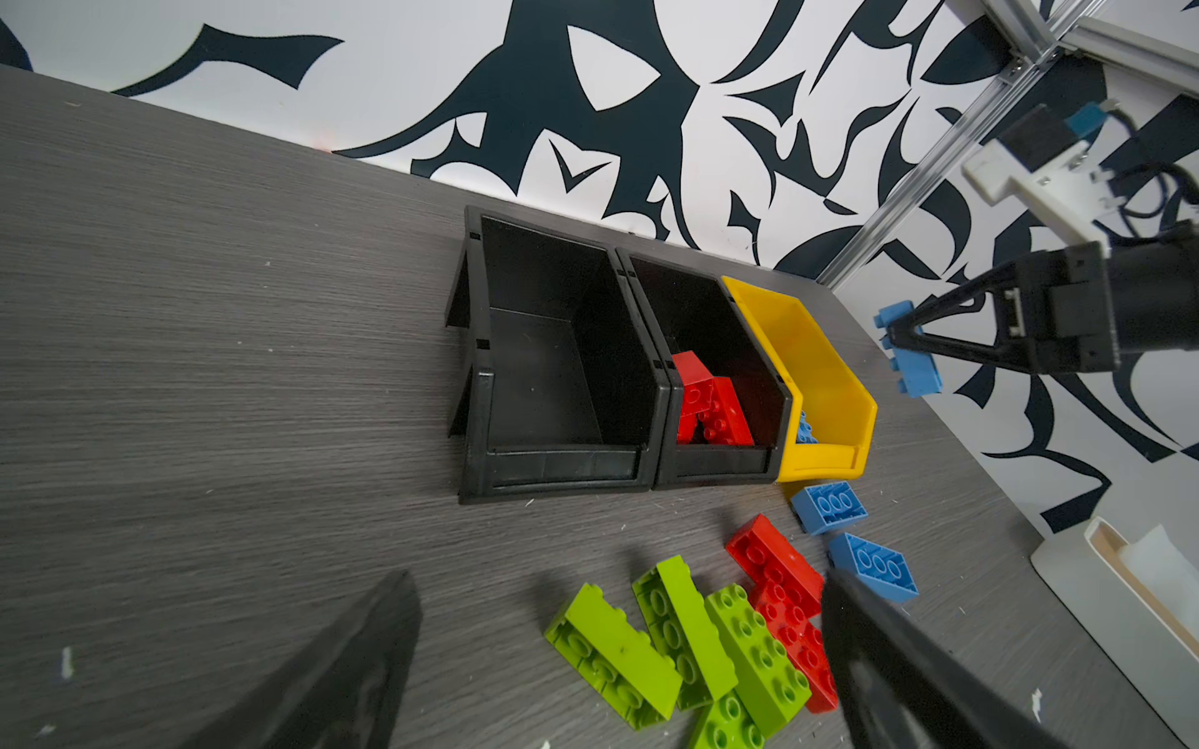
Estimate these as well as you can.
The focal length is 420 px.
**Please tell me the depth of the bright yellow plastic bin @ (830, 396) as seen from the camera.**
41.8cm

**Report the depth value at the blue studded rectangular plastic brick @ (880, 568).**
33.0cm

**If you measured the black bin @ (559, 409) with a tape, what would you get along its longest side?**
19.2cm

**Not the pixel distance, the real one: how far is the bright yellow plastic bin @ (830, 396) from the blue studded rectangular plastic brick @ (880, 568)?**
14.8cm

